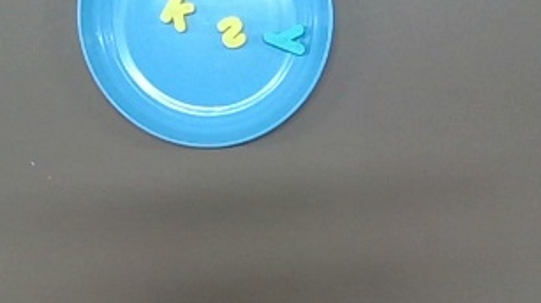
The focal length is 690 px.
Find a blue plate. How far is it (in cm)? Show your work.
Pixel: (125, 78)
Endpoints: (78, 16), (333, 16)
Size in the image = 333 - 78 = 255 px
Actual size ≈ 20.0 cm
Distance from the camera = focal length * actual size / size in the image = 690 * 20.0 / 255 = 54.1 cm
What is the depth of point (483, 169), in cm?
58.0
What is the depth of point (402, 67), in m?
0.562
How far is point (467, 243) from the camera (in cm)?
59.4
